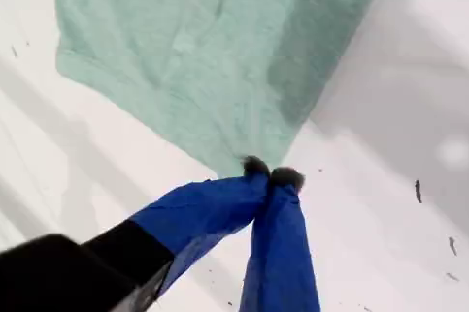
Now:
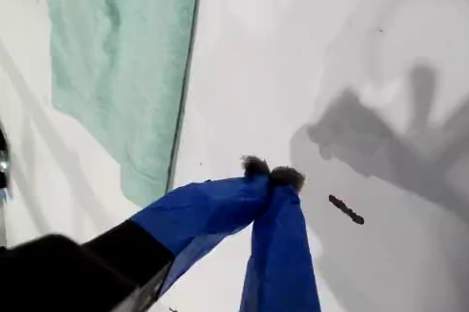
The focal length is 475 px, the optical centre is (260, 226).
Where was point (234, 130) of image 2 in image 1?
[429, 146]
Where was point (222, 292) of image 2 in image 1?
[359, 269]
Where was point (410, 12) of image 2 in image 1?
out of view
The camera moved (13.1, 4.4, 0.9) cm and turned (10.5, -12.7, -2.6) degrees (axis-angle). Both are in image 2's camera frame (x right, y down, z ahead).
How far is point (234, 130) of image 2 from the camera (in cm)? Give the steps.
Match in image 1: (429, 146)
Lens distortion: small
With the camera's turn undone = (429, 146) rotated by (-10.5, 12.7, 2.6) degrees = (559, 241)
Disparity in x = 559 - 234 = 325 px
Pixels from centre = 559 - 260 = 299 px
Depth = (focal length * move right - pixels from centre * move ahead) / disparity = (475 * 13.1 - 299 * 0.9) / 325 = (6222.5 - 269.1) / 325 = 5953.4 / 325 = 18.3 cm
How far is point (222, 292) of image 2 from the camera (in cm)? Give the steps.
Match in image 1: (359, 269)
Lens distortion: small
With the camera's turn undone = (359, 269) rotated by (-10.5, 12.7, 2.6) degrees = (478, 374)
Disparity in x = 478 - 222 = 256 px
Pixels from centre = 478 - 260 = 218 px
Depth = (focal length * move right - pixels from centre * move ahead) / disparity = (475 * 13.1 - 218 * 0.9) / 256 = (6222.5 - 196.2) / 256 = 6026.3 / 256 = 23.5 cm
